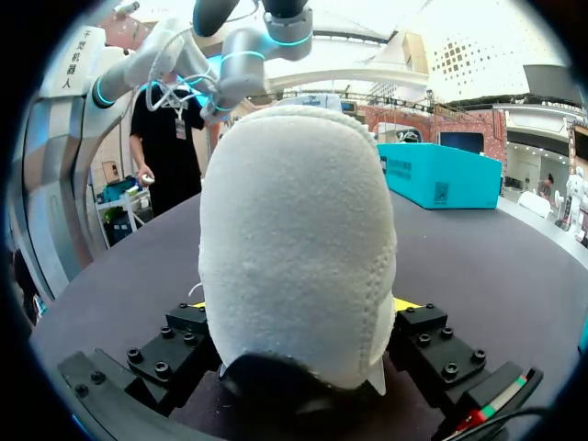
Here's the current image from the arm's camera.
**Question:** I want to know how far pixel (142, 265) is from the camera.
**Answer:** Approx. 0.189 m

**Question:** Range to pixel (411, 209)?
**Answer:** Approx. 0.359 m

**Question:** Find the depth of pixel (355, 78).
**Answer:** Approx. 5.114 m

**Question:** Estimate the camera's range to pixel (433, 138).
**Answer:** Approx. 5.094 m

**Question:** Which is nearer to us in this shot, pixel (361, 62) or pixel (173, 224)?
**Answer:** Pixel (173, 224)

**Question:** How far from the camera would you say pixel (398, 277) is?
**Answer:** Approx. 0.169 m

